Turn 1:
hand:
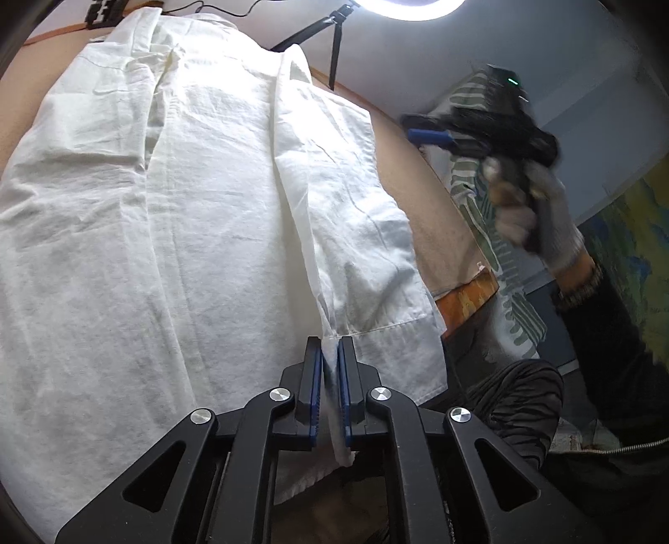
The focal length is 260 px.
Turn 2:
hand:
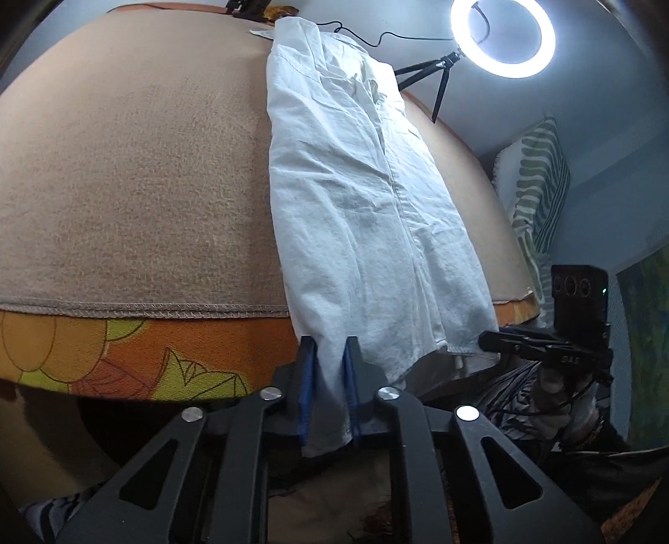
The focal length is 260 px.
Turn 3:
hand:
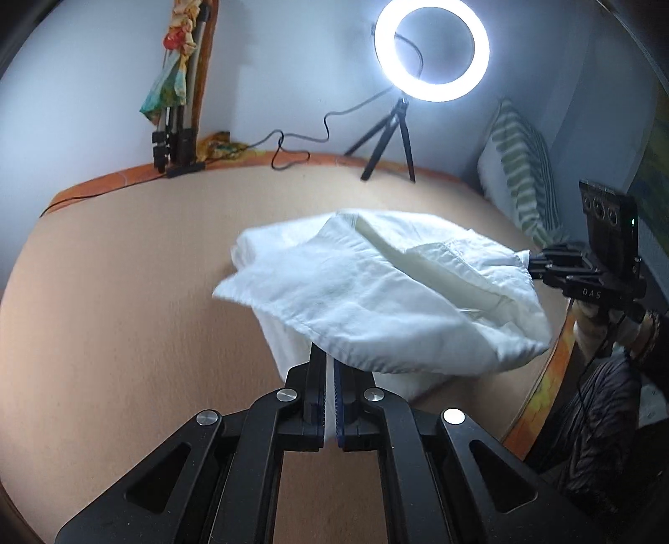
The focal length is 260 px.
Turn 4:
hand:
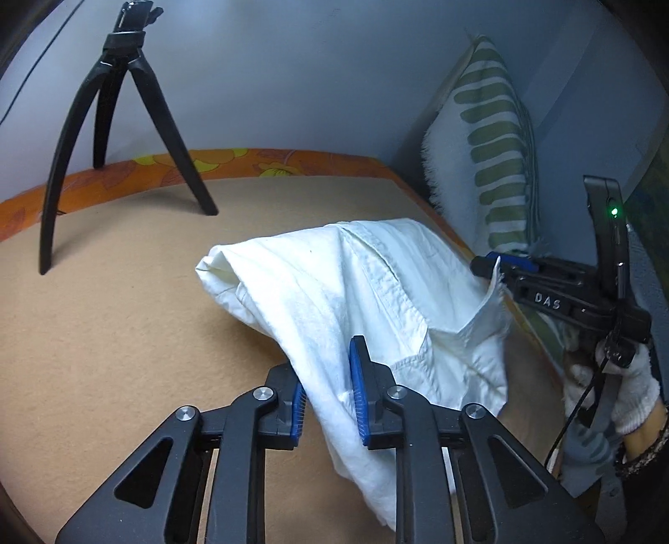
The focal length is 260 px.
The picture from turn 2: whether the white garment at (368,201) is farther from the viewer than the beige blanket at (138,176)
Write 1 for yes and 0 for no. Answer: 1
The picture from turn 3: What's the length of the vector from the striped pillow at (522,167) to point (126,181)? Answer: It comes to 43.5 inches.
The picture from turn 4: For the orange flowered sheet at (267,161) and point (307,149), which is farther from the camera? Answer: Point (307,149) is further.
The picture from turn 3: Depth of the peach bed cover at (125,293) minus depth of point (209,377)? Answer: 1.0 inches more distance.
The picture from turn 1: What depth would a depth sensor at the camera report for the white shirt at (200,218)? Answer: 4.8 inches from the camera.
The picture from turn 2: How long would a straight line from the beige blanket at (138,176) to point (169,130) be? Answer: 1.7 inches or so.
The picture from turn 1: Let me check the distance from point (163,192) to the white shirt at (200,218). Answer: I'd say 1.1 inches.
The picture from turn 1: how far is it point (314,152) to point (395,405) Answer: Straight line: 8.7 inches.
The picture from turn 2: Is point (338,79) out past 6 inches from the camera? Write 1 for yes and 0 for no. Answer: 1
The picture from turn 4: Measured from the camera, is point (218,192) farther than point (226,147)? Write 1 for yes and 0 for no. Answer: 0
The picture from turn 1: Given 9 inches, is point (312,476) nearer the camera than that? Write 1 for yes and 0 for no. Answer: 1
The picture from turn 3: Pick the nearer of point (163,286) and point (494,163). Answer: Closer: point (163,286)
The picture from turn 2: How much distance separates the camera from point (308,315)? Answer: Maybe 4.7 inches.
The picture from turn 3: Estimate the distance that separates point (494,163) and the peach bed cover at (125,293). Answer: 41.2 inches
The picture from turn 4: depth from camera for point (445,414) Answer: Its depth is about 2.7 inches.
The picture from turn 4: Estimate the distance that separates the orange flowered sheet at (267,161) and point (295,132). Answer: I'd say 4.2 inches.
